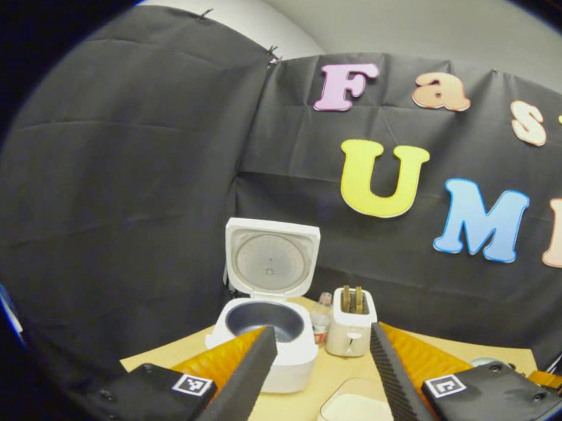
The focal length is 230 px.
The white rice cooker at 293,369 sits 361 millimeters from the camera.
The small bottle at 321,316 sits 606 millimeters from the camera.
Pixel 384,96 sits 823 millimeters from the camera.
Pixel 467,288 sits 621 millimeters from the camera.
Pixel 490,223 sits 571 millimeters from the camera.
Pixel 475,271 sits 604 millimeters from the camera.
